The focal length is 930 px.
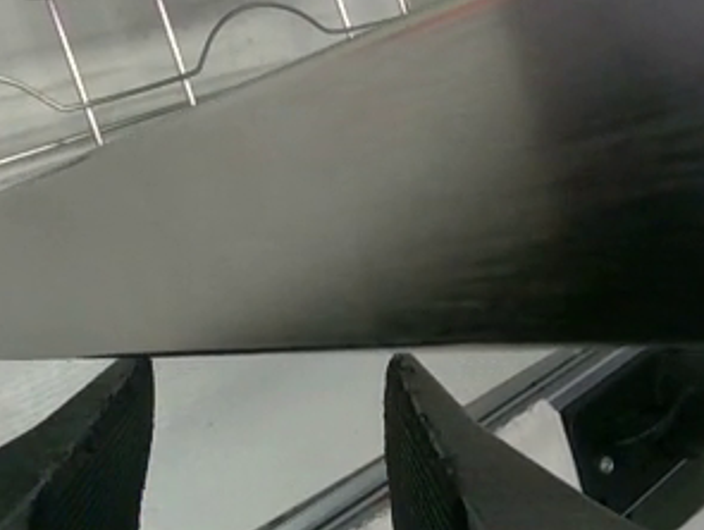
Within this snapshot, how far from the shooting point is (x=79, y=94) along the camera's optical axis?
0.358m

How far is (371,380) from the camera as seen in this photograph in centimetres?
44.1

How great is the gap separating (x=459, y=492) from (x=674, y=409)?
19.17 inches

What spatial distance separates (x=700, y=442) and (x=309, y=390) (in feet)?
0.844

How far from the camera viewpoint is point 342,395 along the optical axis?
429 mm

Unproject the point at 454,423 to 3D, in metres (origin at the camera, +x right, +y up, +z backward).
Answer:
(0.012, -0.019, -0.114)

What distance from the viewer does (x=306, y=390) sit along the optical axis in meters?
0.416

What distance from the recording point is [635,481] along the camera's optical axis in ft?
1.788

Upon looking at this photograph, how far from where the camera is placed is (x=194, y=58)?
1.291 feet

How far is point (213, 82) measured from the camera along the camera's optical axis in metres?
0.399

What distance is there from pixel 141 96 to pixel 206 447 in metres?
0.146

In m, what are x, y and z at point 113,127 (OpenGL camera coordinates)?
(-0.095, 0.054, -0.365)

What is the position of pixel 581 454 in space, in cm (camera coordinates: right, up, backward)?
(12.6, -10.4, -51.7)

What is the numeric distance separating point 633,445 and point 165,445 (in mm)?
297

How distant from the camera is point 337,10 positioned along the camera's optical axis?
446 millimetres

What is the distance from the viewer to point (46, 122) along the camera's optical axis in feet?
1.146
